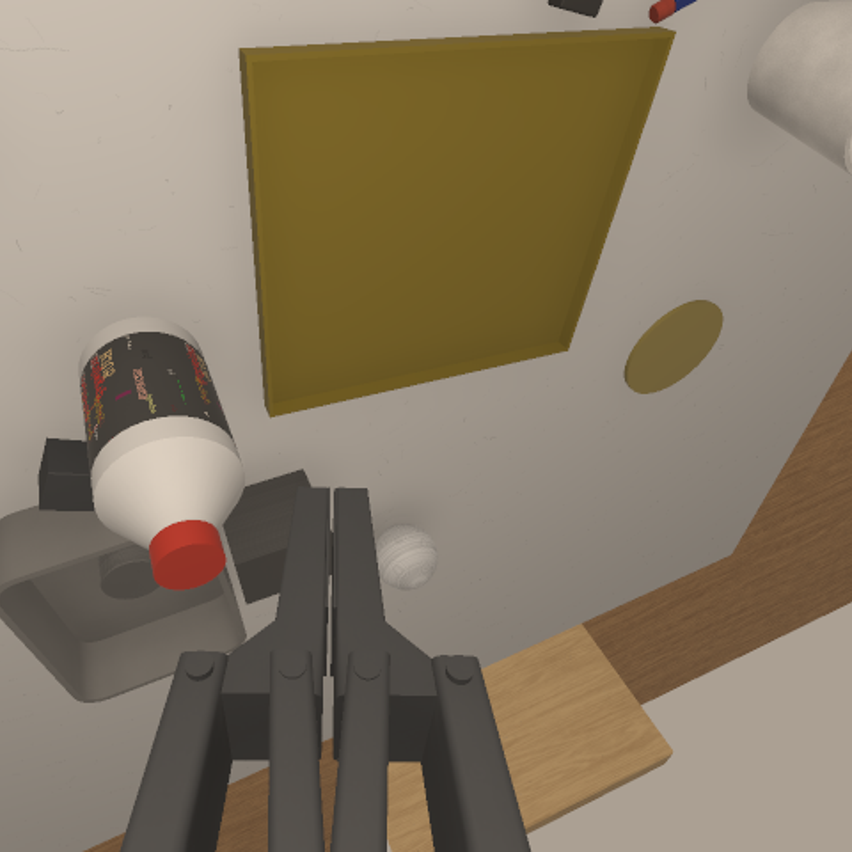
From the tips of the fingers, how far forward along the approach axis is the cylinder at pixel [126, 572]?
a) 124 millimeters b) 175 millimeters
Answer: b
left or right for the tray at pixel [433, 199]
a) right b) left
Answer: a
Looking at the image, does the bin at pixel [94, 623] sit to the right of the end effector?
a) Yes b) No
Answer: b
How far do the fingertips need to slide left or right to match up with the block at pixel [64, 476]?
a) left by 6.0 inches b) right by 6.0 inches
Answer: a
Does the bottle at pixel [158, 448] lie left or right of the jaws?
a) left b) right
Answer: a
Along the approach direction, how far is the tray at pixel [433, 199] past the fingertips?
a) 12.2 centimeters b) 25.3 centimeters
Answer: b
